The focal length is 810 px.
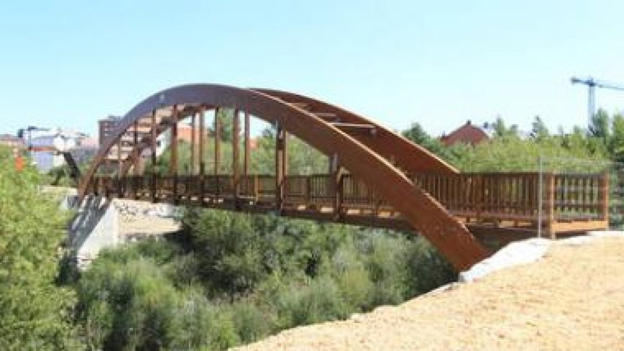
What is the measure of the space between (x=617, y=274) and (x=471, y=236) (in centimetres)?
454

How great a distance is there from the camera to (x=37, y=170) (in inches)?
1190

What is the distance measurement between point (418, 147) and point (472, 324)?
13018mm

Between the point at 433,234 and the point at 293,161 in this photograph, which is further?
the point at 293,161

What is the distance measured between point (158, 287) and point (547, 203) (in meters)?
22.6

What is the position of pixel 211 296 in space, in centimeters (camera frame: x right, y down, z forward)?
(-448, 543, 3616)

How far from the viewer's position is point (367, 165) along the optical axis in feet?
57.6

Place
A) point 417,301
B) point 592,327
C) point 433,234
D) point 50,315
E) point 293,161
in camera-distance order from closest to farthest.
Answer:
point 592,327, point 417,301, point 433,234, point 50,315, point 293,161

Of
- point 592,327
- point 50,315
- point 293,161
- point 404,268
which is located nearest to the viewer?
point 592,327

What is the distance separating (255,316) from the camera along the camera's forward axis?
1155 inches

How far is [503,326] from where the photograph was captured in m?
7.89

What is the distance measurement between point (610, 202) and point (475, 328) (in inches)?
385

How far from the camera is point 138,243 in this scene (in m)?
40.5

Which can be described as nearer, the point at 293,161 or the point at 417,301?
the point at 417,301

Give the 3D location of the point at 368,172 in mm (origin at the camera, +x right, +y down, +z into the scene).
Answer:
(1223, -56, 17500)

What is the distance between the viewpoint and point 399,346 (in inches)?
291

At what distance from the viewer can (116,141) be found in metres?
40.2

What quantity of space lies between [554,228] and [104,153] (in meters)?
31.8

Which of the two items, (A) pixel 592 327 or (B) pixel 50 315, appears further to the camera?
(B) pixel 50 315

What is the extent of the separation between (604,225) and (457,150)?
118 feet

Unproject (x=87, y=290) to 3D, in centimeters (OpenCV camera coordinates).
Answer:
(-889, 457, 3198)

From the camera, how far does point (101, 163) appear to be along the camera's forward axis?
145 ft

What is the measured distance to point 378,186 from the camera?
17031 mm
